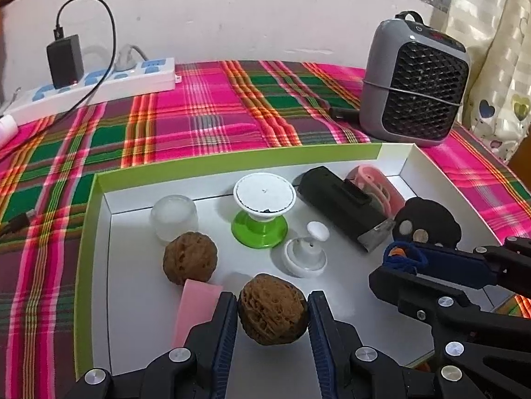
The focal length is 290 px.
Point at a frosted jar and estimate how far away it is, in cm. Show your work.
Location: (174, 217)
Endpoints: (151, 226), (196, 207)
Apparent span = sqrt((196 - 151)^2 + (226 - 207)^2) = 49 px
True span: about 2.7 cm
Distance = focal length * true span / apparent span = 290 * 2.7 / 49 = 16.0 cm
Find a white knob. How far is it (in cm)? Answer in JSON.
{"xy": [305, 253], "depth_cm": 14.5}
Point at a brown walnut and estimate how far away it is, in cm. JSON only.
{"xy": [271, 314], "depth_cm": 10.5}
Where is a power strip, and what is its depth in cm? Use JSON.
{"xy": [100, 86], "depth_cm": 27.2}
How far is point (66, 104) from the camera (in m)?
0.264
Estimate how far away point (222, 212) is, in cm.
18.0
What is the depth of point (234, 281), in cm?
15.0
